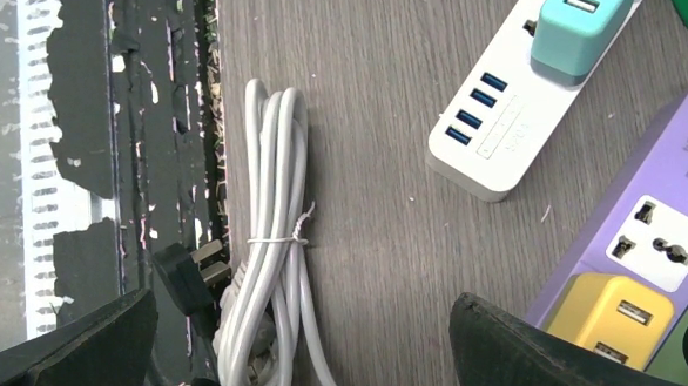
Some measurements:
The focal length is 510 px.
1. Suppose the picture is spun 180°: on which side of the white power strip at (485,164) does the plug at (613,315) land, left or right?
left
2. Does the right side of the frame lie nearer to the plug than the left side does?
yes
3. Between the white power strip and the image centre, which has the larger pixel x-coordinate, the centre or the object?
the object
